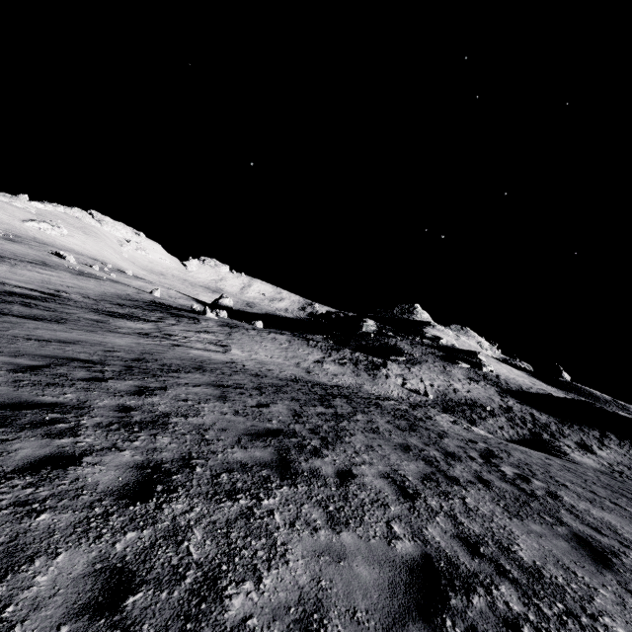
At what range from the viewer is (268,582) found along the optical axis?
2611 mm

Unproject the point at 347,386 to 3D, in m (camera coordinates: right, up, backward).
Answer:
(2.06, -4.68, -20.94)

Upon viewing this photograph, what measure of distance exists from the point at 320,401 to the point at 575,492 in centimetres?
810

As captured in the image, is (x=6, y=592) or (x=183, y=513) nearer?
(x=6, y=592)

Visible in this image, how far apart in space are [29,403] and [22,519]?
3.10m

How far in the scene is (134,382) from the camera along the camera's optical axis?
25.5 feet

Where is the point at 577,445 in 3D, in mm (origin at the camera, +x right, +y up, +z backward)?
(17603, -8752, -21297)

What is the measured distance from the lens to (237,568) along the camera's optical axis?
8.77ft

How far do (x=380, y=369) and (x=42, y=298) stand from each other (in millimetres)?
25390

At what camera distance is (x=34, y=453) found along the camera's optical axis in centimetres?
354

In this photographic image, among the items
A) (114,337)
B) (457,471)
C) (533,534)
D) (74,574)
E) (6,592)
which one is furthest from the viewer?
(114,337)

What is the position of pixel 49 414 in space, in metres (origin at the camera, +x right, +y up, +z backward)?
(-3.94, -1.46, -4.68)

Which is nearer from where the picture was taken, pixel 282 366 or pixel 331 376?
pixel 282 366

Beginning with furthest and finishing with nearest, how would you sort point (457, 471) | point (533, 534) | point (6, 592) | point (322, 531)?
point (457, 471) > point (533, 534) > point (322, 531) > point (6, 592)

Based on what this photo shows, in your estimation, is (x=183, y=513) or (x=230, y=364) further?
(x=230, y=364)

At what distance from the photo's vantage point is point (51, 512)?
2.73 metres

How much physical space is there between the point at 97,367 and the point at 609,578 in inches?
421

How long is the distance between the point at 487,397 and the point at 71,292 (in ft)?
121

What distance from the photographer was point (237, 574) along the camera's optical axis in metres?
2.61

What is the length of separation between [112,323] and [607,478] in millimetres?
25313

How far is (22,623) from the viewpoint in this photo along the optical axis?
1809mm

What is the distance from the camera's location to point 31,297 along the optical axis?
17.3 meters

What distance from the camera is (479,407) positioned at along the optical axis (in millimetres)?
25641
